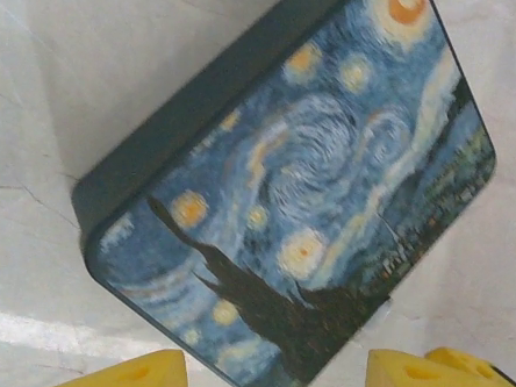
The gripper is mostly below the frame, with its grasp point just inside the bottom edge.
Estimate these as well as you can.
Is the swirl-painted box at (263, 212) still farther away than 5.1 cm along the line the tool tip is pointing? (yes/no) yes
